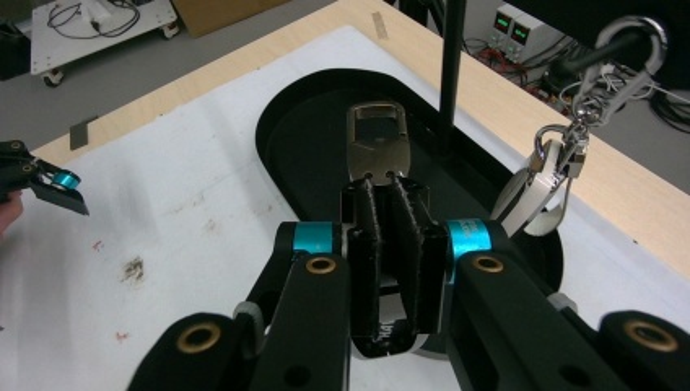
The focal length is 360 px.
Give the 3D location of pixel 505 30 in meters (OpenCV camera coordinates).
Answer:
(0.578, -0.592, 1.264)

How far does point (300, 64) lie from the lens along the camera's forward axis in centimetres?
43.0

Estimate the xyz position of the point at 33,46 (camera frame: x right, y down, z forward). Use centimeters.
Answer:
(-150.1, -71.6, 169.8)

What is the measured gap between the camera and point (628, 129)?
1.079 meters

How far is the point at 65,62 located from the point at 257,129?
5.905 feet

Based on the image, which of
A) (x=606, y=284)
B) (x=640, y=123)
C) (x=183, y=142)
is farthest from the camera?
(x=640, y=123)

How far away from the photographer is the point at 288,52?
0.474 meters

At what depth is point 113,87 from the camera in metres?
1.556

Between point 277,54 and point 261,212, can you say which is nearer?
point 261,212

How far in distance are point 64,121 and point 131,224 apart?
60.49 inches

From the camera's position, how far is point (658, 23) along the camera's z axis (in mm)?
110

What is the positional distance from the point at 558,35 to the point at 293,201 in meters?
1.357

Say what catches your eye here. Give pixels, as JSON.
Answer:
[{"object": "metal ring", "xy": [630, 41]}, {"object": "small flat metal clip", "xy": [375, 147]}]

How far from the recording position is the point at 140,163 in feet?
1.232

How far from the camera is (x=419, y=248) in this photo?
0.258 ft

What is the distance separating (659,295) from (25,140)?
195.7cm

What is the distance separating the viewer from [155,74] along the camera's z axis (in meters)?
1.566

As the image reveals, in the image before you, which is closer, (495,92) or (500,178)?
(500,178)
